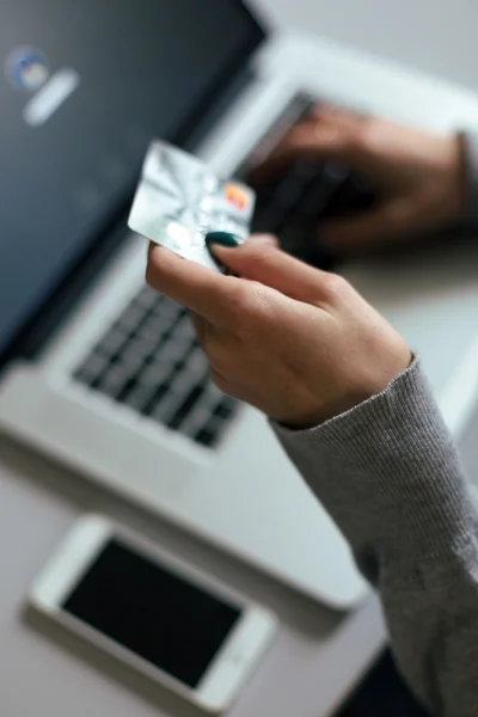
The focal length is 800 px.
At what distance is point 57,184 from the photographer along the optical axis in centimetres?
60

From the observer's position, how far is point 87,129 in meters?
0.62

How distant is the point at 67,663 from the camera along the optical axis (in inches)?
19.3

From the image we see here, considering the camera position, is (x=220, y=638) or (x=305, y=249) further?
(x=305, y=249)

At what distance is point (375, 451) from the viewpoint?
37cm

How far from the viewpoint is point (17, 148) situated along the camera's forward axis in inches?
22.6

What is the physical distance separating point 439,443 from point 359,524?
0.06 m

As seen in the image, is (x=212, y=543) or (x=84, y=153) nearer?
(x=212, y=543)

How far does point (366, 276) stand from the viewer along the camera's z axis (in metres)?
0.61

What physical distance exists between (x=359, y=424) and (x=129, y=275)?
1.07 ft

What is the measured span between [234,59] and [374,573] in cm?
48

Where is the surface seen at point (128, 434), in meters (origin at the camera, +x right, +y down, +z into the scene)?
(-0.08, 0.05, 0.55)

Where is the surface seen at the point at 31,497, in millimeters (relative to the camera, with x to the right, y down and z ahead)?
(-143, 96, 556)

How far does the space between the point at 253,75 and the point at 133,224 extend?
42cm

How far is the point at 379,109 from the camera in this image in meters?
0.69

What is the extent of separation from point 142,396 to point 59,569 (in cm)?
13

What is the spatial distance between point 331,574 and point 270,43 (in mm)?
497

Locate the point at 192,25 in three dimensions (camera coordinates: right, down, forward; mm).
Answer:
(-39, -281, 678)

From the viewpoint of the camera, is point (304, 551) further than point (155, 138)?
No

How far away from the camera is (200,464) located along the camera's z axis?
0.54 meters

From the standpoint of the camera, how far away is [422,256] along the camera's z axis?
2.01 ft
